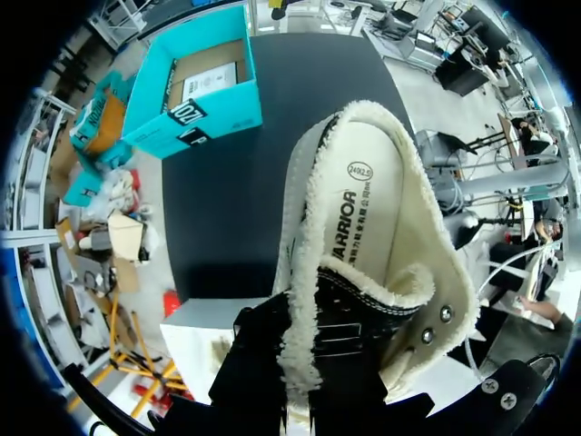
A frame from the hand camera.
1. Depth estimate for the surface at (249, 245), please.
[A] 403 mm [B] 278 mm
A
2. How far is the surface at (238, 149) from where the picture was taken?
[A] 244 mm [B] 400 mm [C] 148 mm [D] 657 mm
B
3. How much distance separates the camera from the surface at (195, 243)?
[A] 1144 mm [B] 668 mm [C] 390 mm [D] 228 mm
C
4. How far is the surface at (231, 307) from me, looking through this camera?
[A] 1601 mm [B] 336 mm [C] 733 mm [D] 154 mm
B
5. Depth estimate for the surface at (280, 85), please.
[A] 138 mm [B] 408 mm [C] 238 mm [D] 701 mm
B
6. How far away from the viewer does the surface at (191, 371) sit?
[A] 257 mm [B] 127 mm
A
